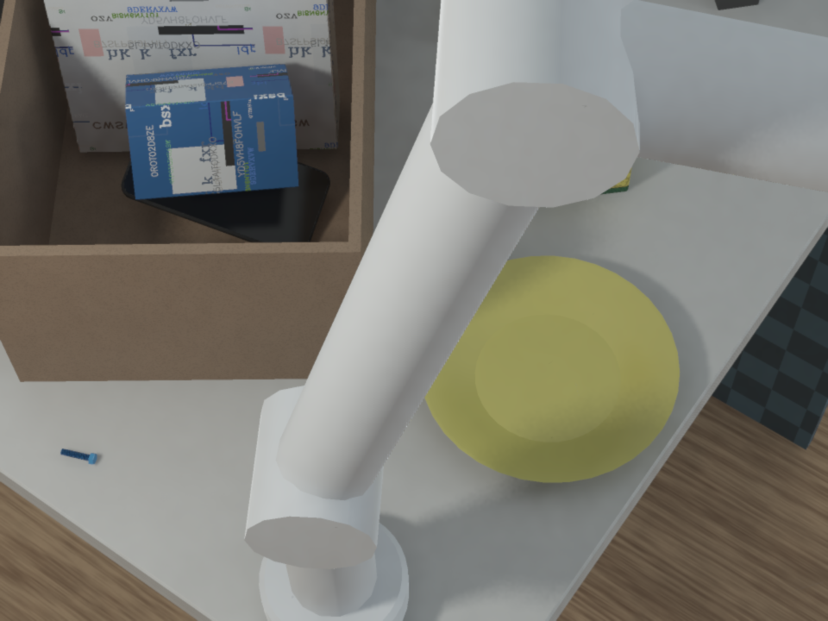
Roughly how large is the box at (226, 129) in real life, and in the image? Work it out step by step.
Actual size ≈ 11.8 cm
Opposite edges: (128, 137), (294, 124)
Apparent size = √((294 − 128)² + (137 − 124)²) = 167 px
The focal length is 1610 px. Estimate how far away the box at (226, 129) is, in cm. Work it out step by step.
Depth = focal length × actual size / apparent size = 1610 × 11.8 / 167 = 113.8 cm
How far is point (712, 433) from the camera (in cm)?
219.8
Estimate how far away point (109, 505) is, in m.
1.137
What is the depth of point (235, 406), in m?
1.176
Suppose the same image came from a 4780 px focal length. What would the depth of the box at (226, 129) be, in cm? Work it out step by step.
Depth = focal length × actual size / apparent size = 4780 × 11.8 / 167 = 337.7 cm
